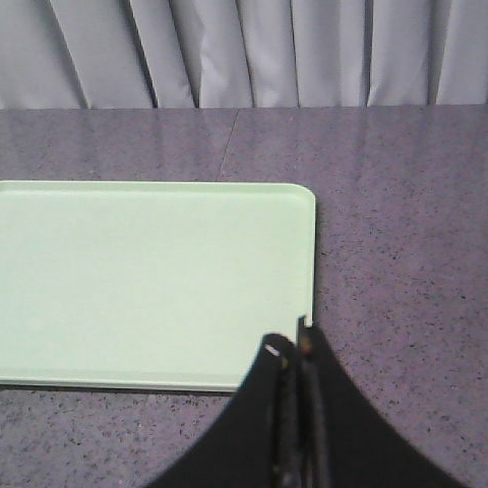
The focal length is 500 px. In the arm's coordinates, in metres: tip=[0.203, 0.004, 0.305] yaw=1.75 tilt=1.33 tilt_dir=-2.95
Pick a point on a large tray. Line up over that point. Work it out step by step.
Large tray: pixel (136, 280)
Where the gripper would land: below the image
Offset right in the image ~ -0.146 m
Offset up in the image ~ 0.256 m
Image right, in the arm's axes = (cos(yaw), sin(yaw)) = (cos(1.75), sin(1.75)) = (-0.178, 0.984)
Image up, in the arm's axes = (-sin(yaw), cos(yaw)) = (-0.984, -0.178)
Move = offset right * image right + offset up * image up = -0.146 * (-0.178, 0.984) + 0.256 * (-0.984, -0.178) = (-0.226, -0.189) m
Goal = tip + move = (0.203, 0.004) + (-0.226, -0.189) = (-0.023, -0.185) m
Distance to move = sqrt((-0.226)**2 + (-0.189)**2) = 0.295 m
Lined up already (within 0.02 m)? 0.295 >= 0.02, so no
